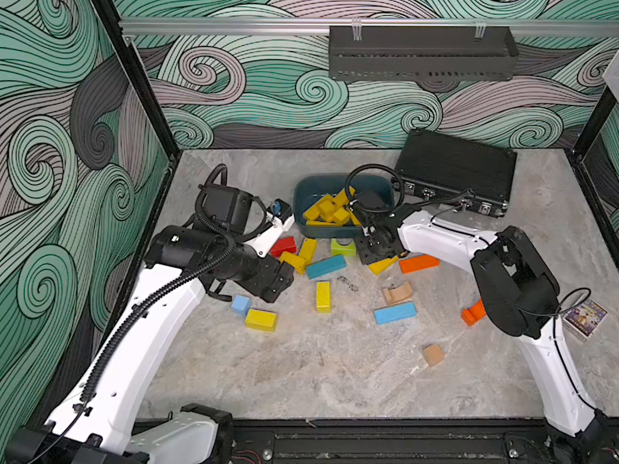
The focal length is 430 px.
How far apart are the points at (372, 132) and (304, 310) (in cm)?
54.0
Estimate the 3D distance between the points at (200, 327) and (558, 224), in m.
0.88
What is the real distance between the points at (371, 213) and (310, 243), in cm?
26.4
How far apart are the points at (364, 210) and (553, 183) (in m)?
0.63
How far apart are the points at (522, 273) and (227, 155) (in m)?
0.90
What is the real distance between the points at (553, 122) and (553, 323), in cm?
77.2
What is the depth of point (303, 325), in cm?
91.0
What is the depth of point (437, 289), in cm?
96.2
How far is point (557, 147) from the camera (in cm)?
126.9
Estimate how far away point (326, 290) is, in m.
0.93
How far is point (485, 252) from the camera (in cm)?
59.7
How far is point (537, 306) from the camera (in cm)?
59.0
